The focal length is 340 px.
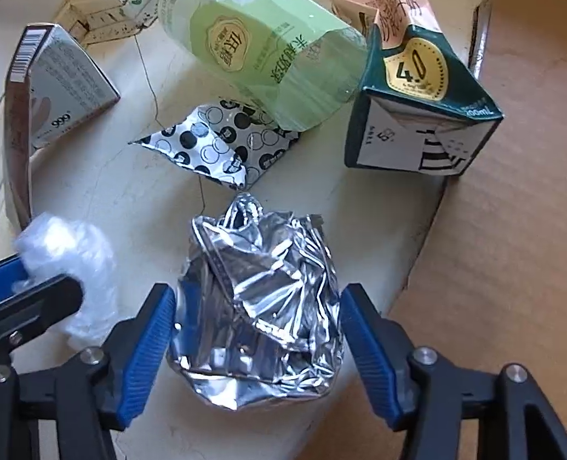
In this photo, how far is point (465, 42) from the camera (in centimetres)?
14.8

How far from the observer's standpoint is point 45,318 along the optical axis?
105mm

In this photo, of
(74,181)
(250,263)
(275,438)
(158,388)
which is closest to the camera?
(250,263)

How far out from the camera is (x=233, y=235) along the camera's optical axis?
0.377 feet

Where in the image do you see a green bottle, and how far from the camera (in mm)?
(256,39), 118 mm

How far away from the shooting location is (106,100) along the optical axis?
0.663ft

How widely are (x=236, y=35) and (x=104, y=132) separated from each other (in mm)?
139

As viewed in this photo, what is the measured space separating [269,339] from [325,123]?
4.25 inches

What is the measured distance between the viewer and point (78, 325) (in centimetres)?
12.8

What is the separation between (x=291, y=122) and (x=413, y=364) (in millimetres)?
110

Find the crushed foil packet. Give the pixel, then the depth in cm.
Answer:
(256, 307), 10.6 cm

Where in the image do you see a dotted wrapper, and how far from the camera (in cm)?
(223, 149), 14.5 cm

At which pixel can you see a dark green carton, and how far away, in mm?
(415,110), 98 mm

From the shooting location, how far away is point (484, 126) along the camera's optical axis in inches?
3.78

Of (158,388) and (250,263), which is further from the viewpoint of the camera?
(158,388)

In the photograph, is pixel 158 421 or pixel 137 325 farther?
pixel 158 421

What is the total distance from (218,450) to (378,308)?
0.105 m

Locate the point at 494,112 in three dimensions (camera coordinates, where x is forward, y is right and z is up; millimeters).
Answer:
(93, 73, 38)

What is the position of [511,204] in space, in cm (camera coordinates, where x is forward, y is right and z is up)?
(11.9, 9.8, 0.9)

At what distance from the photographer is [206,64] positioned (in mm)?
147

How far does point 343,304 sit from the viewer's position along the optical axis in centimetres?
11.5
